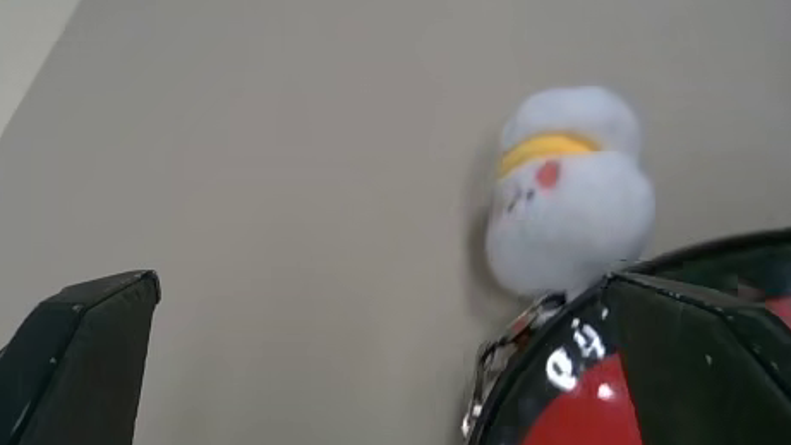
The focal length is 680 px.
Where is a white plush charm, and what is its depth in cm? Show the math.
Location: (572, 212)
Edges: (495, 192), (652, 192)
Span in the image = 652 - 495 = 157 px
Physical span ~ 4.6 cm
Distance from the camera = focal length * physical span / span in the image = 680 * 4.6 / 157 = 19.9 cm
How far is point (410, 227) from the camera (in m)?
0.259
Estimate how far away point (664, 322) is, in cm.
8.7
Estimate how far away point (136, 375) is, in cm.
9.2
